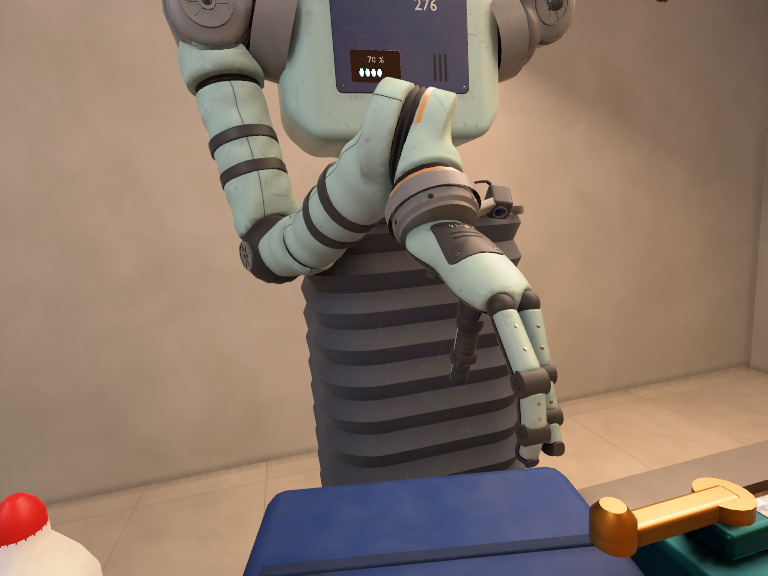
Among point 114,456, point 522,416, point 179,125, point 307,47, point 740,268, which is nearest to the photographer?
point 522,416

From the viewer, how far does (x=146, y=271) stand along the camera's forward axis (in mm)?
1648

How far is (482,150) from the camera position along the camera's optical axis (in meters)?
1.94

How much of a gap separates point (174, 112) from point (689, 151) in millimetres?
2579

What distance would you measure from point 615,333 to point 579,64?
142.0cm

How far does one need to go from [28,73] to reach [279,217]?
5.347ft

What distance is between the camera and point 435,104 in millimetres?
279

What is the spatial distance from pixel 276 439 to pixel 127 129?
142.8cm

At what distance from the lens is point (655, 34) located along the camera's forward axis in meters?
2.09

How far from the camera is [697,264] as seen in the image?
236.1 cm

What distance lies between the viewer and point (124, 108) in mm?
1555

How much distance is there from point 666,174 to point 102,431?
9.873ft

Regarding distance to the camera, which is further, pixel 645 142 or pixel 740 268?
pixel 740 268

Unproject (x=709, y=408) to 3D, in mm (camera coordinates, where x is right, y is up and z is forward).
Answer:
(1651, -611, 2069)

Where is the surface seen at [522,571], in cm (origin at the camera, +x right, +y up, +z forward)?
(9.8, -20.2, 29.0)

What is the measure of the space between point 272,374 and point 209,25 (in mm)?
1546

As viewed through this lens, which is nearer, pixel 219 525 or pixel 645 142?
pixel 219 525

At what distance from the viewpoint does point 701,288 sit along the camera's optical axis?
239.3 cm

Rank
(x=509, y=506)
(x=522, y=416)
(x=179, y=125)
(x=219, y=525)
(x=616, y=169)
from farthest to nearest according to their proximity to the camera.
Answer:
(x=616, y=169) → (x=179, y=125) → (x=219, y=525) → (x=509, y=506) → (x=522, y=416)

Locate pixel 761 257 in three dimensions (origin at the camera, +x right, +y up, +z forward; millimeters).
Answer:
(2209, 178, 2388)

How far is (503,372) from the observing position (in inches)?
22.25

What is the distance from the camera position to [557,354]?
2.20 metres

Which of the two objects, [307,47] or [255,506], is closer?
[307,47]
